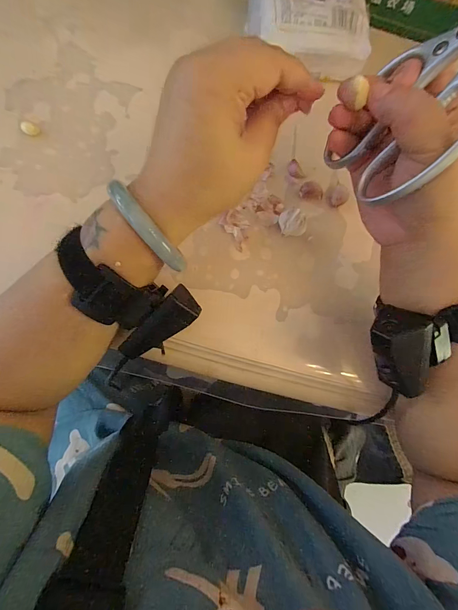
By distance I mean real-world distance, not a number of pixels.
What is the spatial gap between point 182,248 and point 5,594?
0.851 ft

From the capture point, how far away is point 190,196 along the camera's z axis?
0.600 feet

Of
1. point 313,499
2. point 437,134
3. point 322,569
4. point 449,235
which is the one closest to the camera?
point 437,134

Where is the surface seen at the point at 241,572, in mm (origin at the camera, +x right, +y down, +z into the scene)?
(9, 210, 241)

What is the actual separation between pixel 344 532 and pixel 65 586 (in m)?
0.212

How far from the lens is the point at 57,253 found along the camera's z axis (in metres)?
0.208

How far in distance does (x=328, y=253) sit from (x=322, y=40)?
218 millimetres

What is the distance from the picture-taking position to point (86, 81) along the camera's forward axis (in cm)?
32.1

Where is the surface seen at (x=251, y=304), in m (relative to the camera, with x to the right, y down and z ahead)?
(0.022, 0.000, 0.295)

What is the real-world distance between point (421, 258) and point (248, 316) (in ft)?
0.479

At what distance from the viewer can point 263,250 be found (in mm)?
307

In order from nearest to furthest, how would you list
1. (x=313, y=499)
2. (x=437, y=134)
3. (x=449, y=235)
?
1. (x=437, y=134)
2. (x=449, y=235)
3. (x=313, y=499)

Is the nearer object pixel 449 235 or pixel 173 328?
pixel 449 235

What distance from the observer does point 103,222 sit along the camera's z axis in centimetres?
19.5

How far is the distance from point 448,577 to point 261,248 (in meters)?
0.287

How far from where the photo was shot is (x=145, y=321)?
9.30 inches

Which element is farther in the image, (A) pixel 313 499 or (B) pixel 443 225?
(A) pixel 313 499

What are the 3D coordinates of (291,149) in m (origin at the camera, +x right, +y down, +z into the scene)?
(0.067, -0.167, 0.330)

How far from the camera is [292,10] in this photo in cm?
30.5

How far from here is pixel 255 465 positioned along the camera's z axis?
14.44 inches

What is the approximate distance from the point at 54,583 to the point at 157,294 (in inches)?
7.42

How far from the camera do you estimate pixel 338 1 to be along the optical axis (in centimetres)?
31.4

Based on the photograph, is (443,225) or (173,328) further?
(173,328)
